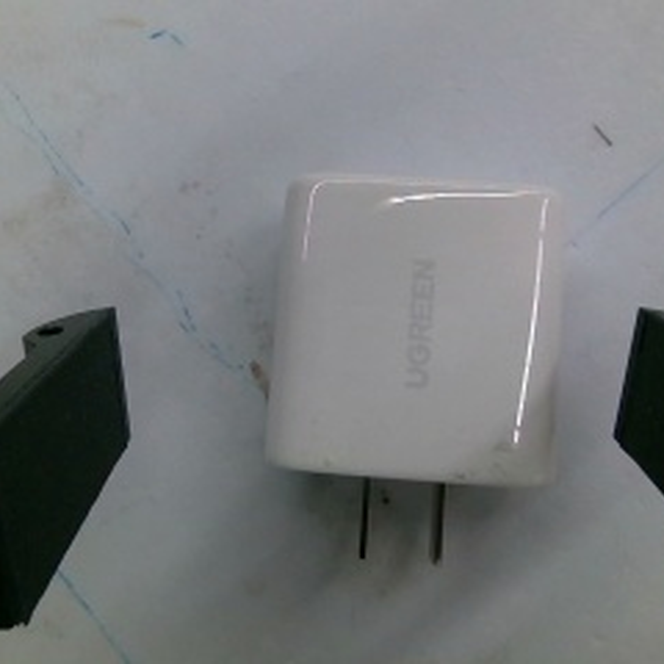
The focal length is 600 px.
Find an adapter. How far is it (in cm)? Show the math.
Location: (421, 278)
Edges: (276, 361), (555, 377)
Size in the image = √((555 - 276)² + (377 - 361)²) = 279 px
Actual size ≈ 4.5 cm
Depth = focal length · actual size / size in the image = 600 · 4.5 / 279 = 9.7 cm
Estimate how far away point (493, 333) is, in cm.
9.6
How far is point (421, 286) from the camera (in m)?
0.097
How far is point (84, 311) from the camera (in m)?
0.128
